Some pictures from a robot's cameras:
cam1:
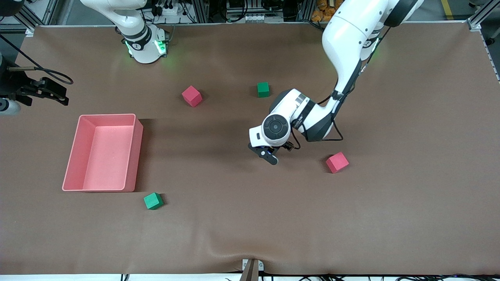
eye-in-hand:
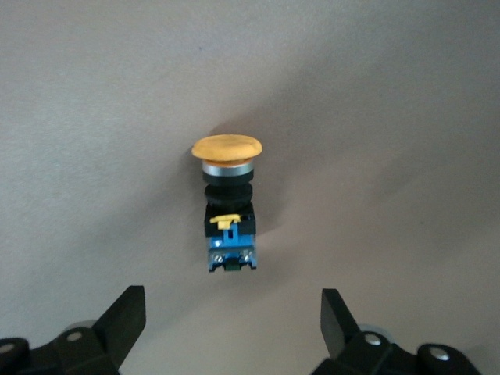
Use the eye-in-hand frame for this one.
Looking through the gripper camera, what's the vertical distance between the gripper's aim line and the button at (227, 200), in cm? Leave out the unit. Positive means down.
-5.7
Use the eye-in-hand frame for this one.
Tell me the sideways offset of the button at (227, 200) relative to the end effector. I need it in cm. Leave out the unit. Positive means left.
0.3
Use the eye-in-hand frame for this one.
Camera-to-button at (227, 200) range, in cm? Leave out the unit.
16.5
